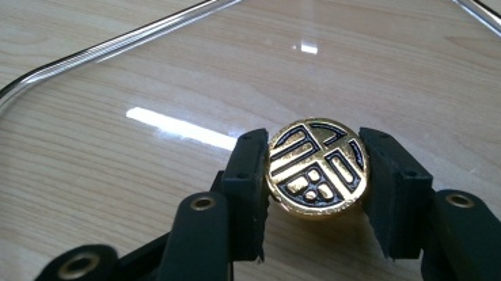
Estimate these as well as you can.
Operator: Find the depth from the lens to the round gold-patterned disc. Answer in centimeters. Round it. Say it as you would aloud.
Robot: eight centimetres
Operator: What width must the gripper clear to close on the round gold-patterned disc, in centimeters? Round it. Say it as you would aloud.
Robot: three centimetres
